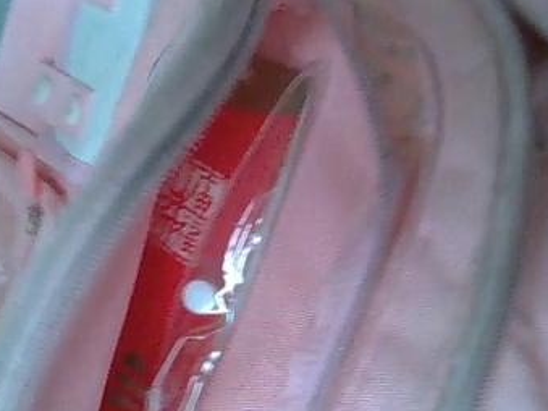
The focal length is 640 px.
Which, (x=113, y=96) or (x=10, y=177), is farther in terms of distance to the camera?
(x=10, y=177)

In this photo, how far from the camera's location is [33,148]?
0.321 m

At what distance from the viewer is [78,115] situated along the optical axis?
0.295 meters

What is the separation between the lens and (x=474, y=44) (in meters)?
0.181

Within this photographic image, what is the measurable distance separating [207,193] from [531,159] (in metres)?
0.100

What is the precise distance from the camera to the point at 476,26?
7.12 inches

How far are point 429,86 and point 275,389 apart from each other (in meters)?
0.100

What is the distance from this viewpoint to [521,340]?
166 mm

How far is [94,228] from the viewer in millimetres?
159

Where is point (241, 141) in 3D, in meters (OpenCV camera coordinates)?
(-0.011, -0.021, 0.211)

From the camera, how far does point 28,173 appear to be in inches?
12.70

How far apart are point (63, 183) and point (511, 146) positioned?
0.206m

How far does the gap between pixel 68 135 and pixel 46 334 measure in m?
0.158

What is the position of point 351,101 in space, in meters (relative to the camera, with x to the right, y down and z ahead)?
(0.023, -0.031, 0.194)

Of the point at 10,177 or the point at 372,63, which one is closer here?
the point at 372,63

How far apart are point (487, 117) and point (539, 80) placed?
0.055 ft

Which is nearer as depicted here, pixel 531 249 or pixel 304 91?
pixel 531 249

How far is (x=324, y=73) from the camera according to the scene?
0.656ft

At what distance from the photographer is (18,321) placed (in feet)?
0.534

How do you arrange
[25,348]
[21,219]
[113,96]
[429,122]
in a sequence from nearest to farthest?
1. [25,348]
2. [429,122]
3. [113,96]
4. [21,219]

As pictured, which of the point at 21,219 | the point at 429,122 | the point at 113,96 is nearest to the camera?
the point at 429,122

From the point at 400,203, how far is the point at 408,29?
5.2 centimetres

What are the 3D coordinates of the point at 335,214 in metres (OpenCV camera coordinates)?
(0.018, 0.003, 0.193)
